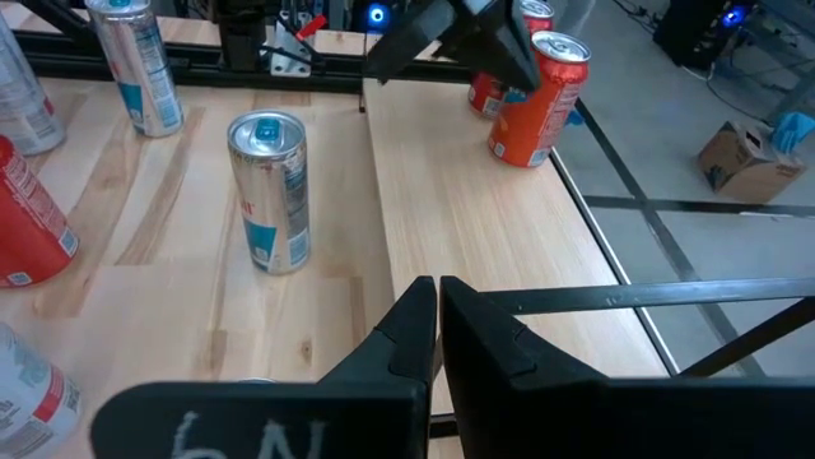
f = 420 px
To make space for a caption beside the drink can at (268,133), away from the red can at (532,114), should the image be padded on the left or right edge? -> left
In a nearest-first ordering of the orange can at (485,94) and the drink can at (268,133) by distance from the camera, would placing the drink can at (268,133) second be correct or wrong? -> wrong
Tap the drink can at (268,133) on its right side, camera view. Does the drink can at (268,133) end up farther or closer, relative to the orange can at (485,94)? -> farther
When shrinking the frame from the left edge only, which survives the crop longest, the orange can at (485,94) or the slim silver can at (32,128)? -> the orange can
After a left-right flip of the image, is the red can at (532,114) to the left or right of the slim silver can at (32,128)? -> left
